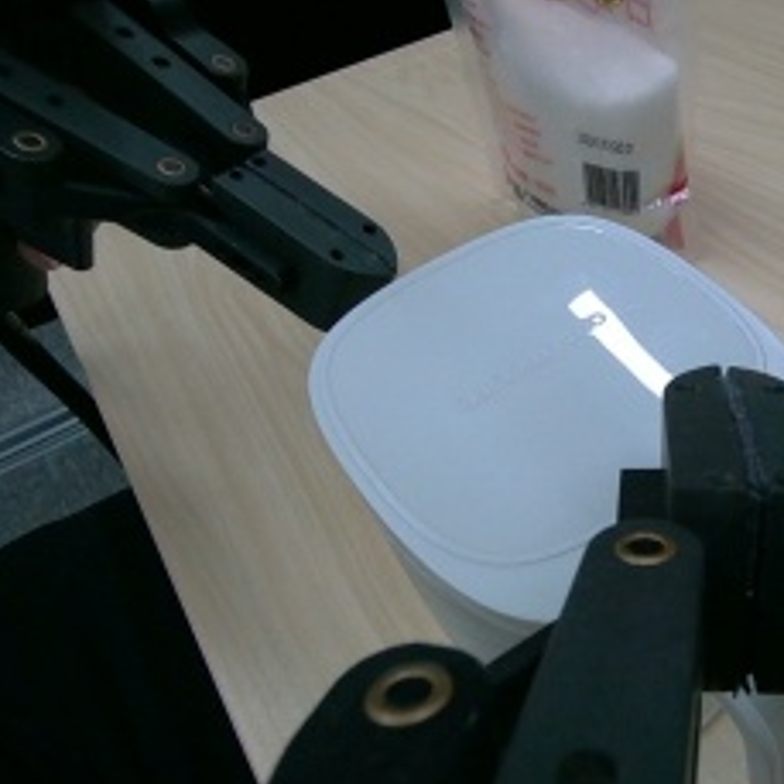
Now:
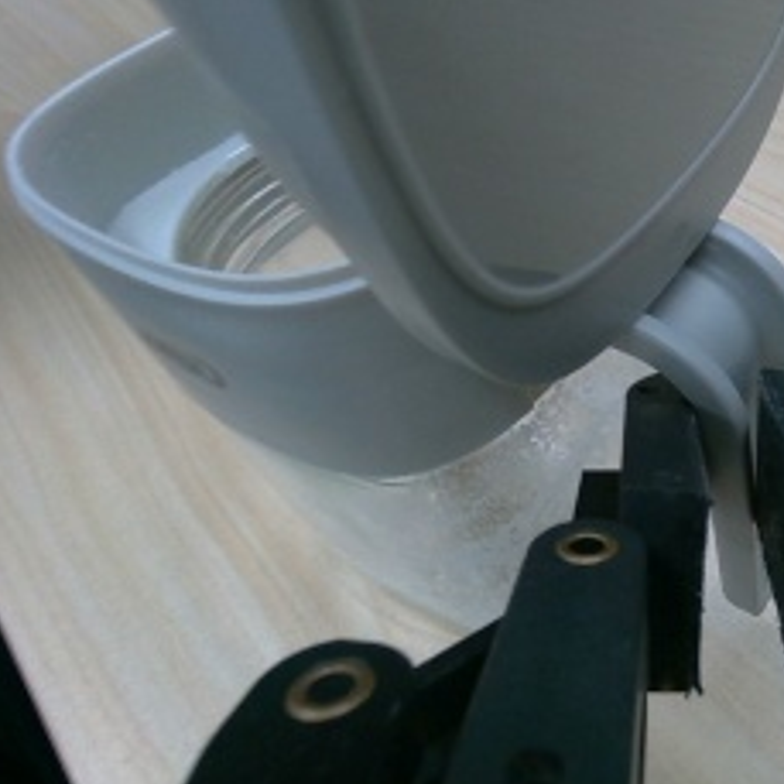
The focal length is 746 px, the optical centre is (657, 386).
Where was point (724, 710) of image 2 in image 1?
out of view
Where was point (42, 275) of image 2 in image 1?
[242, 398]
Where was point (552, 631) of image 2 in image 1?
on the gripper
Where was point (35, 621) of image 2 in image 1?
[251, 705]
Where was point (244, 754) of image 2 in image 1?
on the gripper
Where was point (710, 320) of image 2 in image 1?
out of view
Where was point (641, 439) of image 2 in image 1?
on the gripper
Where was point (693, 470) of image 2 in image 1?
on the gripper
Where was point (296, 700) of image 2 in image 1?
on the gripper
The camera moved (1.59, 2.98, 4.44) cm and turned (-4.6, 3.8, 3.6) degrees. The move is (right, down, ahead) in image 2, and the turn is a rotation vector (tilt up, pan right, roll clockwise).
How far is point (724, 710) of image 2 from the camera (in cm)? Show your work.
Same point in image 1: out of view, so can't triangulate
Estimated depth ≈ 14.7 cm
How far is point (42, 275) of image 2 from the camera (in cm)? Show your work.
Same point in image 1: (242, 398)
Lens distortion: small
Corrected for the turn = (242, 398) rotated by (4.6, -3.8, -3.6) degrees = (174, 366)
Parallax in x = 174 − 42 = 132 px
Pixels from centre = 174 − 657 = -483 px
Depth = (focal length × move right − pixels from centre × move ahead) / parallax = (746 × 1.59 − (-483) × 4.44) / 132 = (1186.14 − (-2144.52)) / 132 = 3330.66 / 132 = 25.2 cm
